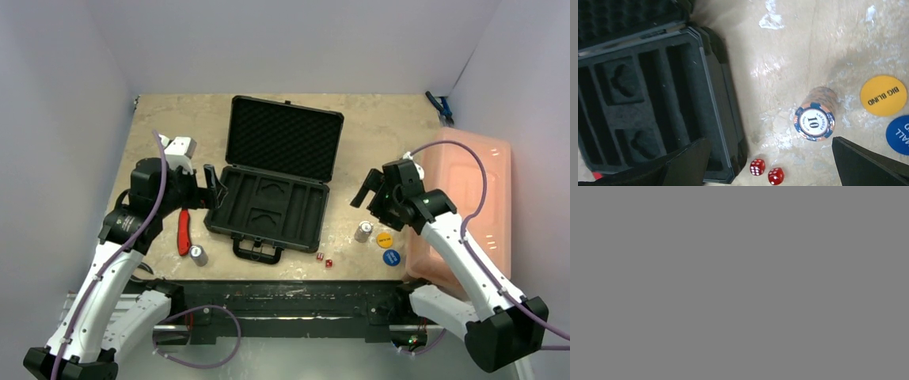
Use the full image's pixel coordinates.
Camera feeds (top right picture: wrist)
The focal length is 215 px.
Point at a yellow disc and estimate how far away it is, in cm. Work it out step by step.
Location: (883, 94)
Edge pixels: (883, 75), (883, 116)
Span in pixels = 116 − 75 = 41 px
True span ≈ 4.8 cm
Distance from the camera = focal length × true span ÷ span in pixels = 215 × 4.8 ÷ 41 = 25.2 cm
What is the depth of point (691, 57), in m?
0.28
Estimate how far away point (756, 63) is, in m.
0.29
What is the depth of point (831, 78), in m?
0.26
